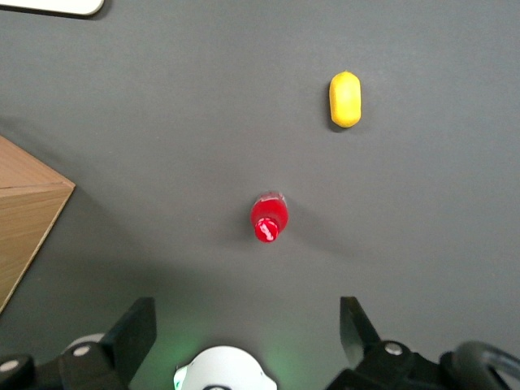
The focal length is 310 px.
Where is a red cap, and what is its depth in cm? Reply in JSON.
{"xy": [266, 227], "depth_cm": 35.3}
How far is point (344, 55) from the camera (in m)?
0.50
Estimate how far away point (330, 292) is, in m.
0.55
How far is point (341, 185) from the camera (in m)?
0.53
